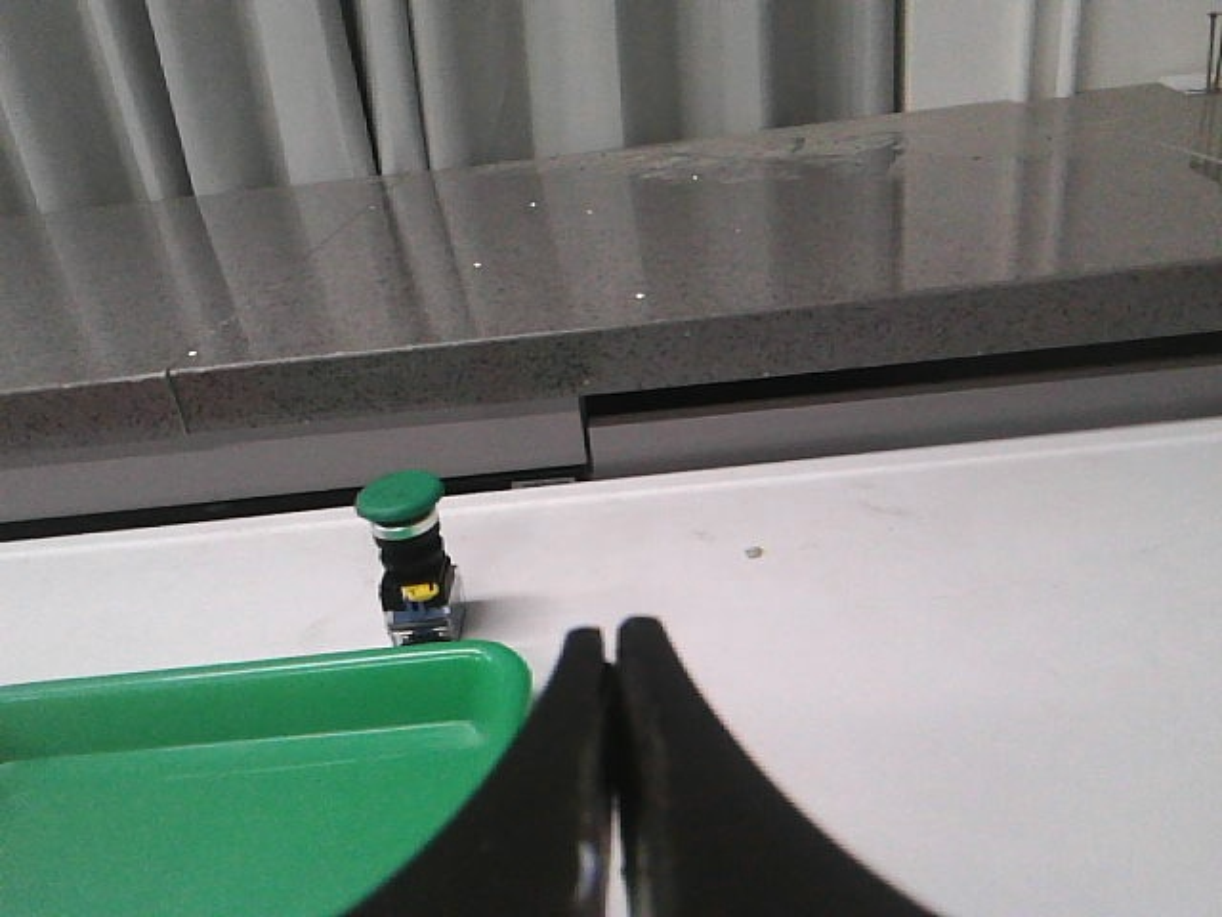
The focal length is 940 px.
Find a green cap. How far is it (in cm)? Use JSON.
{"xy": [396, 497], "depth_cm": 40.5}
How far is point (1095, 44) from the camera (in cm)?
103.7
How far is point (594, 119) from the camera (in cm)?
103.8
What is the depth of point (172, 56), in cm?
100.7
